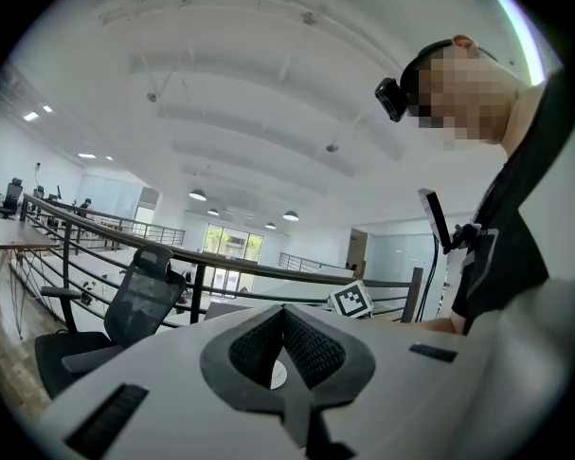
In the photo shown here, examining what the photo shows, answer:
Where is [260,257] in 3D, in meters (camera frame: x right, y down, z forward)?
(-1.429, 1.487, 7.562)

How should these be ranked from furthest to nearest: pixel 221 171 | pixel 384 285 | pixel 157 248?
pixel 221 171
pixel 384 285
pixel 157 248

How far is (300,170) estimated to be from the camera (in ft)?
14.607

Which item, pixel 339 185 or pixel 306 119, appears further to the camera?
pixel 339 185

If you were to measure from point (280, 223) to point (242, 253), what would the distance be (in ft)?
8.677

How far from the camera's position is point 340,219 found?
14.337 ft

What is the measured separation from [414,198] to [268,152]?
379.7 centimetres

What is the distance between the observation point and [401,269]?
12.572 feet

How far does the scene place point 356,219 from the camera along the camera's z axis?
374.5cm

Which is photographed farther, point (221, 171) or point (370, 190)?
point (221, 171)

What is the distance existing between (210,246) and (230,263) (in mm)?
6960

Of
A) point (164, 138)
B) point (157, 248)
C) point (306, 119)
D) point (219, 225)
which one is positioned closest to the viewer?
point (157, 248)

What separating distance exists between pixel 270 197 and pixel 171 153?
428.6 cm

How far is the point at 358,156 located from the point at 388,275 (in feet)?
12.639

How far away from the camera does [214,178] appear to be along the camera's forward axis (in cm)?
523.3

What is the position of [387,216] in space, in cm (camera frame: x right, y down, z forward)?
(225.3, -30.8, 286.0)

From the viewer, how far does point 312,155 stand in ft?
11.839

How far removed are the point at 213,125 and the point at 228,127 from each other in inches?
18.21

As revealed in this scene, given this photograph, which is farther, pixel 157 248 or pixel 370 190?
pixel 370 190

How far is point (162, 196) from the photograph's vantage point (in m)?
4.359

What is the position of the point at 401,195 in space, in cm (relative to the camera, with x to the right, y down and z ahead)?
(245.1, -74.8, 261.5)

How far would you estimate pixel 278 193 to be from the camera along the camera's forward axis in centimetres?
610.3

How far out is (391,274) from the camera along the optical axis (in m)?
4.077
